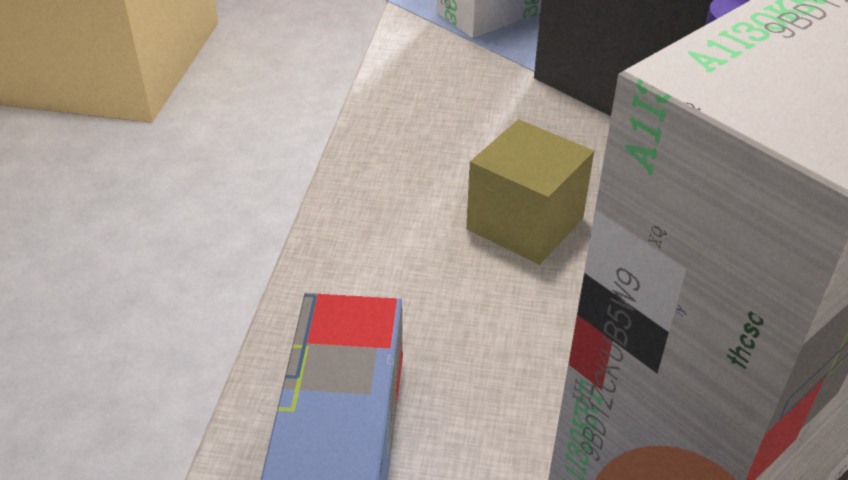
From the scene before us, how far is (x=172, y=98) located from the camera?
2009mm

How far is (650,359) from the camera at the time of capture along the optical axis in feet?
0.764

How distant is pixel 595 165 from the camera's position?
51.1 centimetres

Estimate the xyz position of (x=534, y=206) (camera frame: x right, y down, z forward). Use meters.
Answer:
(0.051, -0.015, 0.434)

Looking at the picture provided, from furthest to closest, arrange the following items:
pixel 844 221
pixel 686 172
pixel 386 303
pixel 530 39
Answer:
pixel 530 39 → pixel 386 303 → pixel 686 172 → pixel 844 221

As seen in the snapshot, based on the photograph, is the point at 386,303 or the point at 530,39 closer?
the point at 386,303

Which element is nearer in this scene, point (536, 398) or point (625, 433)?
point (625, 433)

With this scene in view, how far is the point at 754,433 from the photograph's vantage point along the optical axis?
0.709 feet

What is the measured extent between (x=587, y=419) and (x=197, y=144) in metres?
1.716

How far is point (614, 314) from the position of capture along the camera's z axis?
0.236 meters

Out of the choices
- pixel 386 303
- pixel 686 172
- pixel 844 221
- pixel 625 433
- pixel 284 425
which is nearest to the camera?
pixel 844 221

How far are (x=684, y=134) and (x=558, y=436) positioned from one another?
0.403 ft

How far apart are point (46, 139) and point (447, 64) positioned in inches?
60.19

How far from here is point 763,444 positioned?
21.9 centimetres

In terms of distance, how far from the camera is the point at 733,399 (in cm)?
21.6

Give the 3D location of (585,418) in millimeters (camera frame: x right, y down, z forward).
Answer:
(46, 51, 268)

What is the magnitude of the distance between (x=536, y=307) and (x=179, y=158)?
5.026 feet

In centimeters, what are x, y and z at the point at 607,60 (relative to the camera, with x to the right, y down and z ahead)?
(10.2, -10.0, 52.5)

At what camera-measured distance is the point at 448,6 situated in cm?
61.3

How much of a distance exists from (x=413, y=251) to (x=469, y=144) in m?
0.092

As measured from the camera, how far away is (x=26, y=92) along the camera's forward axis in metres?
1.944

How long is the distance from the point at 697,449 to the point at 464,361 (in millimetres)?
182

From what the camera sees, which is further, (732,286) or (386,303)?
(386,303)
